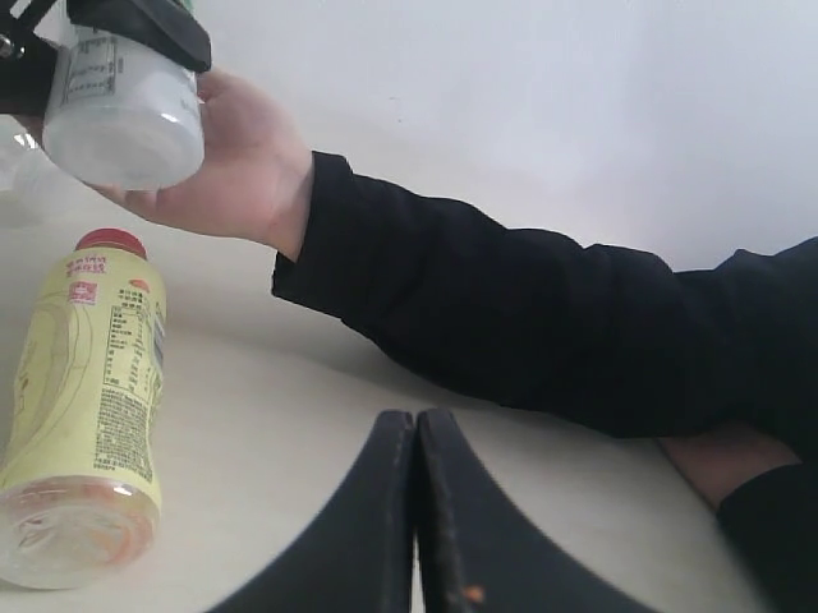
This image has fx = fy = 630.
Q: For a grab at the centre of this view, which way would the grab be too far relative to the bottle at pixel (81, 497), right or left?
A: right
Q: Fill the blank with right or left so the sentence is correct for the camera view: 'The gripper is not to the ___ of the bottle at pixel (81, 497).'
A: left
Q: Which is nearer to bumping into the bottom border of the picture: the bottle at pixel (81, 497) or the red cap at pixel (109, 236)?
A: the bottle
